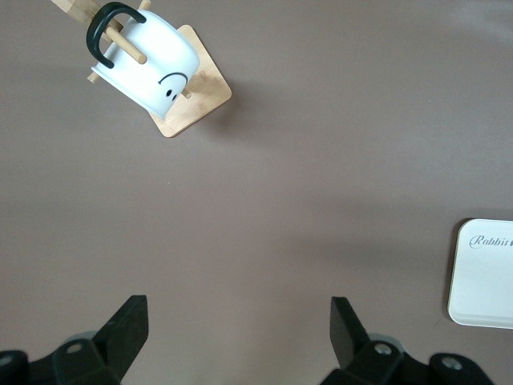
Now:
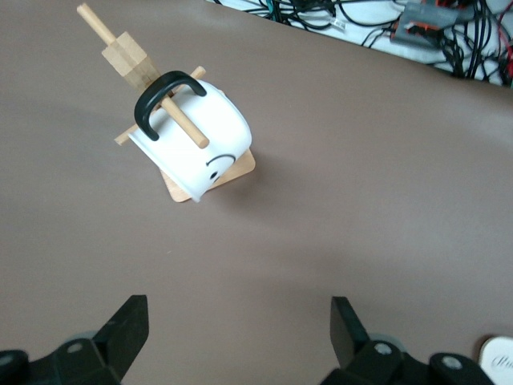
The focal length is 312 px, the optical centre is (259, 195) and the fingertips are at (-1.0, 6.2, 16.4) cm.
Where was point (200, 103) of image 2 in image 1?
[143, 29]
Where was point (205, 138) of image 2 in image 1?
[142, 54]
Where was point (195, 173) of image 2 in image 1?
[151, 92]
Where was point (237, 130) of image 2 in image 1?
[180, 49]
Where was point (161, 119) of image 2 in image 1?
[114, 50]
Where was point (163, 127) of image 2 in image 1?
[116, 56]
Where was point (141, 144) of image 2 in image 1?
[104, 75]
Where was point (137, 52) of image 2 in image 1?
out of view
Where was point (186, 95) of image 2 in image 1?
[130, 24]
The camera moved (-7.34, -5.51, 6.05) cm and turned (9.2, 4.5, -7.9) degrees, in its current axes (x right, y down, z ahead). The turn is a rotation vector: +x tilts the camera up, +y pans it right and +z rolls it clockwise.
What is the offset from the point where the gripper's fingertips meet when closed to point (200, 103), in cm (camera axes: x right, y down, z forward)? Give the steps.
In image 1: (143, 29)
Lens distortion: small
Corrected for the turn = (143, 29) rotated by (-9.2, -4.5, 7.9) degrees = (144, 70)
Shift in x = 144 - 200 = -56 px
Pixels from centre = 144 - 259 = -115 px
Depth = (focal length * move right - pixels from centre * move ahead) / shift = (312 * (-7.34) - (-115) * 6.05) / (-56) = (-2290.08 - (-695.75)) / (-56) = -1594.33 / (-56) = 28.5 cm
Right of the camera = (x - centre x) * depth / focal length = (200 - 259) * 28.5 / 312 = -5.4 cm
Down from the camera = (y - centre y) * depth / focal length = (103 - 195) * 28.5 / 312 = -8.4 cm
Offset = (right, down, depth) - fingertips = (-5.4, -8.4, 28.5) - (-1.0, 6.2, 16.4) = (-4.4, -14.6, 12.1) cm
Between the fingers? no
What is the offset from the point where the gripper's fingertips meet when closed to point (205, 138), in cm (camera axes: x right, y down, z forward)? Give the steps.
In image 1: (142, 54)
Lens distortion: small
Corrected for the turn = (142, 54) rotated by (-9.2, -4.5, 7.9) degrees = (138, 92)
Shift in x = 138 - 205 = -67 px
Pixels from centre = 138 - 259 = -121 px
Depth = (focal length * move right - pixels from centre * move ahead) / shift = (312 * (-7.34) - (-121) * 6.05) / (-67) = (-2290.08 - (-732.05)) / (-67) = -1558.03 / (-67) = 23.3 cm
Right of the camera = (x - centre x) * depth / focal length = (205 - 259) * 23.3 / 312 = -4.0 cm
Down from the camera = (y - centre y) * depth / focal length = (138 - 195) * 23.3 / 312 = -4.3 cm
Offset = (right, down, depth) - fingertips = (-4.0, -4.3, 23.3) - (-1.0, 6.2, 16.4) = (-3.0, -10.5, 6.9) cm
Between the fingers? no
